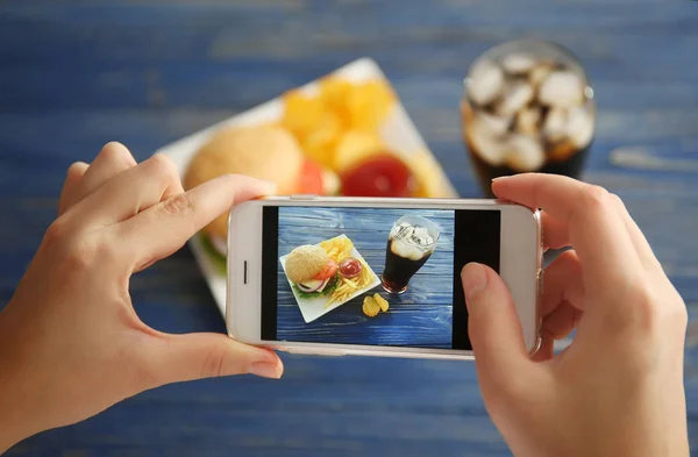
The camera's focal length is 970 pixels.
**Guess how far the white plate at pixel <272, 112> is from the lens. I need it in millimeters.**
655

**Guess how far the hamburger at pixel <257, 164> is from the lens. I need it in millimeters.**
608

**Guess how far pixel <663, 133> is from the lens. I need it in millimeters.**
644

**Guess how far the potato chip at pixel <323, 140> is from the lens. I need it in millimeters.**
642

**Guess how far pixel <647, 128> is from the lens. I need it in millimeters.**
645

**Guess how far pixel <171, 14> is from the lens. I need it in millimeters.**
678

